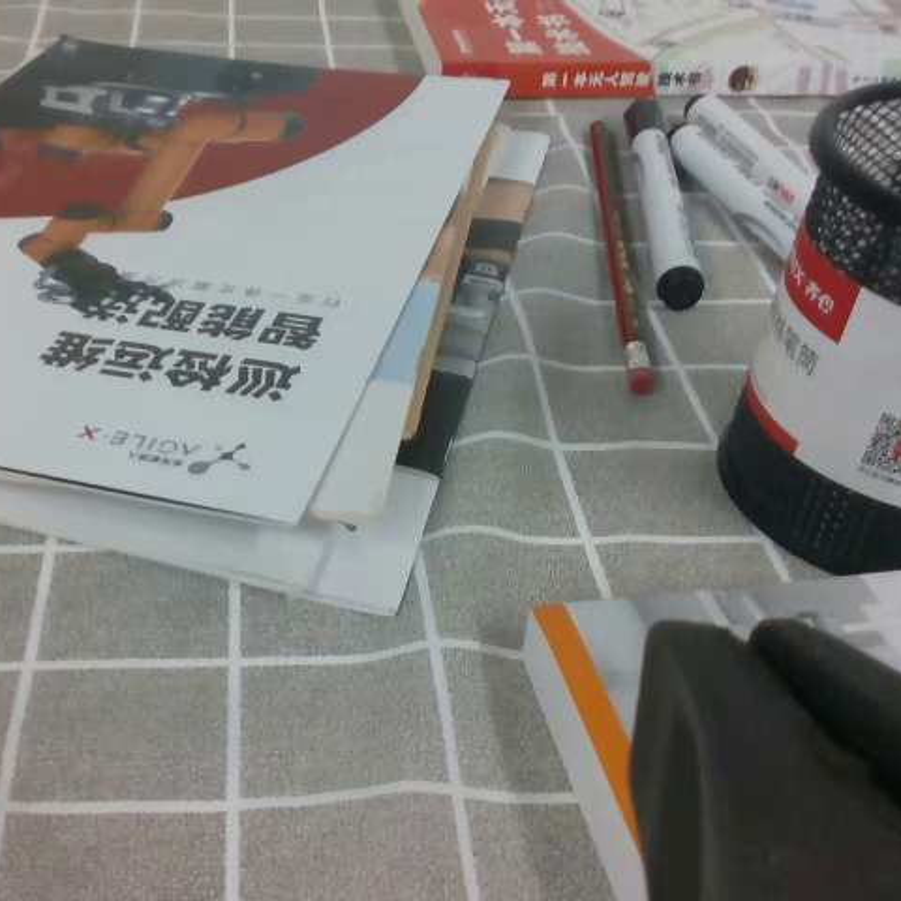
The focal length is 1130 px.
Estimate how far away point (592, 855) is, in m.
0.23
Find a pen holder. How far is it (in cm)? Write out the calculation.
Position in the image: (815, 442)
Endpoints: (812, 128), (812, 562)
Size in the image = 562 - 128 = 434 px
True size ≈ 10.8 cm
Distance from the camera = focal length · true size / size in the image = 1130 · 10.8 / 434 = 28.1 cm
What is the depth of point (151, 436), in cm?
30.8
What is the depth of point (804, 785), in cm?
8.3
